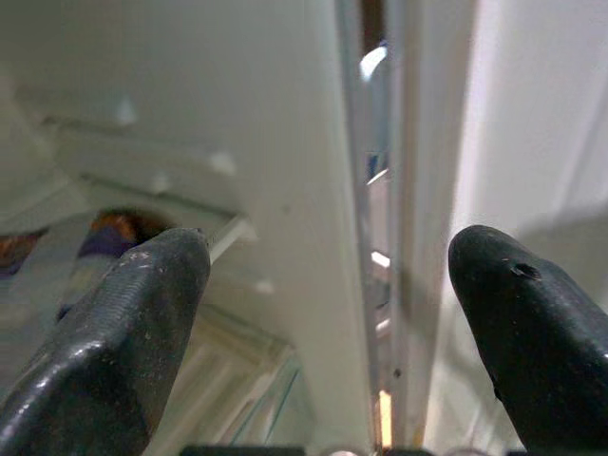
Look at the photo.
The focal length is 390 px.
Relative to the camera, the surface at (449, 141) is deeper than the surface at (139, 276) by 0.105 m.
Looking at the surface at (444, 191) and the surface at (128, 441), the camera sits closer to the surface at (128, 441).
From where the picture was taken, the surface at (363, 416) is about 0.442 m away.
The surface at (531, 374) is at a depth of 0.068 m.
